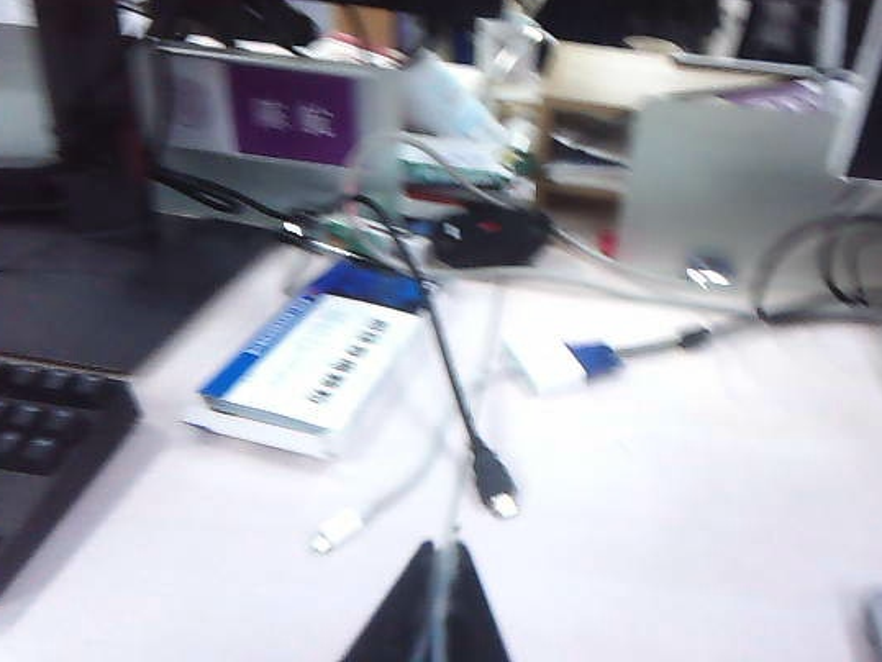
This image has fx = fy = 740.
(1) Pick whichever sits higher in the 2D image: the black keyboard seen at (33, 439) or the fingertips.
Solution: The black keyboard seen at (33, 439)
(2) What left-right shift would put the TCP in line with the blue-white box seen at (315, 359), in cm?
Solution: Left 12.8 centimetres
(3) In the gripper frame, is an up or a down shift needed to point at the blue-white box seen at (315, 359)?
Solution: Down
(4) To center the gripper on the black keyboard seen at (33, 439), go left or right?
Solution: Left
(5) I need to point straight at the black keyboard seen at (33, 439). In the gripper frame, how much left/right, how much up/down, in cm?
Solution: Left 25.0 centimetres; down 19.3 centimetres
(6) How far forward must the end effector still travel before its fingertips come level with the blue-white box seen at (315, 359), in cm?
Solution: 34.0 centimetres
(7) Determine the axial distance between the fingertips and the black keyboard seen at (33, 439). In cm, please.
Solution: 23.8 centimetres
